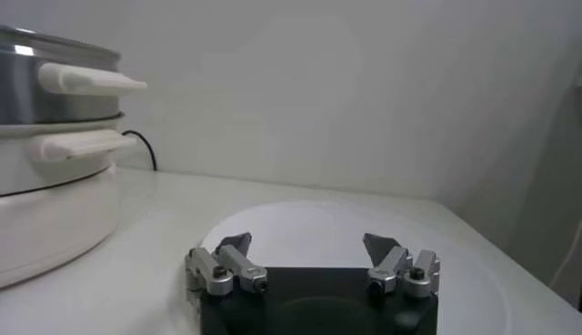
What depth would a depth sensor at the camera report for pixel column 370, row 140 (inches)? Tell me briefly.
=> It's 24.7 inches away.
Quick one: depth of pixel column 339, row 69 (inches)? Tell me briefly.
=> 23.5 inches from the camera.
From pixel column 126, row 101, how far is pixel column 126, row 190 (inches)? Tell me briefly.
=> approx 8.4 inches
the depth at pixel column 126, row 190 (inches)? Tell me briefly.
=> The camera is 21.0 inches from pixel column 126, row 190.
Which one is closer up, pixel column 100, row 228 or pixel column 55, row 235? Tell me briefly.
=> It's pixel column 55, row 235.
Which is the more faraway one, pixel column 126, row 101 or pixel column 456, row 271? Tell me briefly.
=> My answer is pixel column 126, row 101.
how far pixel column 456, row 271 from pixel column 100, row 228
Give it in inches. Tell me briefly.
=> It's about 16.3 inches.
